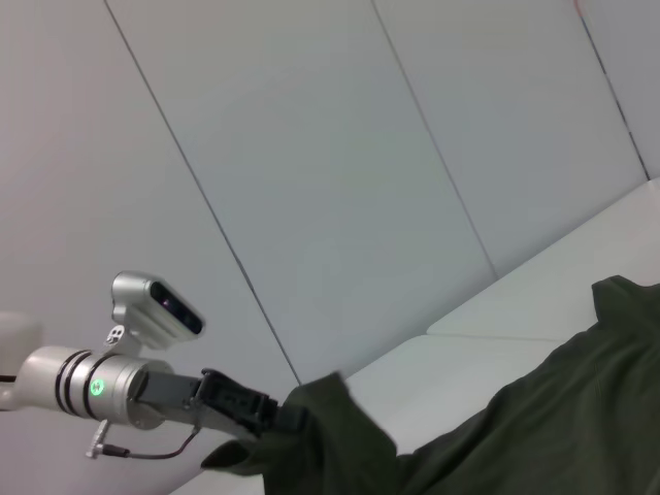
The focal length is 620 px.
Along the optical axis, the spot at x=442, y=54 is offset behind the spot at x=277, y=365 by 13.8 cm.
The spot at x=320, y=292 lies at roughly 93.9 cm from the camera.
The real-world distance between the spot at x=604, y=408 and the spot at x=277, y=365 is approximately 50.2 cm.
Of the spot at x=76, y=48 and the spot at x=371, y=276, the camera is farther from the spot at x=371, y=276.
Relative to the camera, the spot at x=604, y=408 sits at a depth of 50.1 cm.
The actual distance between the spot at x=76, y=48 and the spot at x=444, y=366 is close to 62.5 cm.
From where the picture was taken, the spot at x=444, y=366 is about 78.3 cm away.
